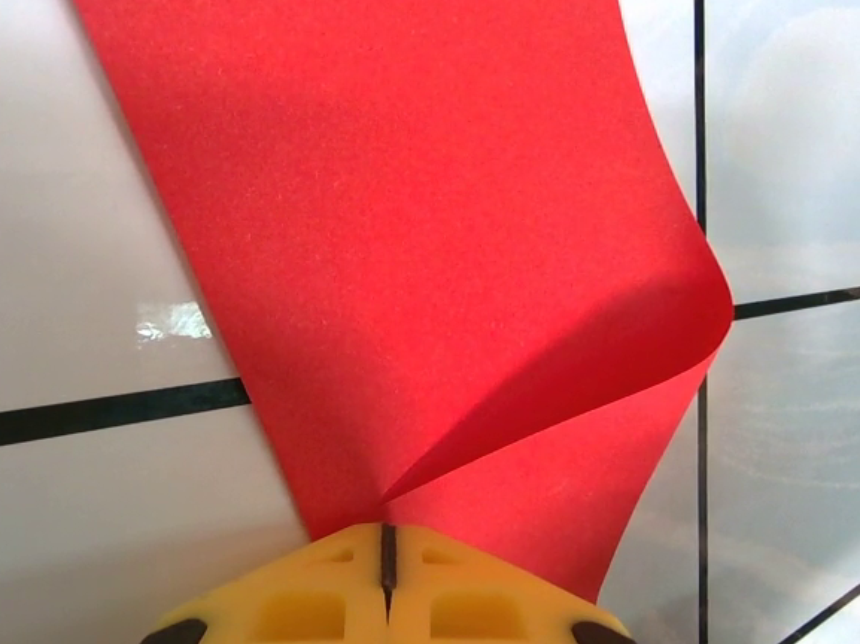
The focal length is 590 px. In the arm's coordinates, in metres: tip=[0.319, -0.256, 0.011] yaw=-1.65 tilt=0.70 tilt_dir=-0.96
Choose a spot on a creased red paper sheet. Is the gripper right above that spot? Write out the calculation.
Creased red paper sheet: pixel (461, 278)
Spot straight below the gripper: (378, 548)
Offset right in the image ≈ 0.016 m
Offset up in the image ≈ 0.044 m
Image right, in the arm's axes = (cos(yaw), sin(yaw)) = (cos(-1.65), sin(-1.65)) = (-0.079, -0.997)
Image up, in the arm's axes = (-sin(yaw), cos(yaw)) = (0.997, -0.079)
Move = offset right × image right + offset up × image up = 0.016 × (-0.079, -0.997) + 0.044 × (0.997, -0.079) = (0.043, -0.019) m
New position = tip + move = (0.319, -0.256) + (0.043, -0.019) = (0.362, -0.275) m
Length of the move = √(0.043² + (-0.019)²) = 0.047 m
Lined up (within 0.02 m)? 0.047 ≥ 0.02, so no
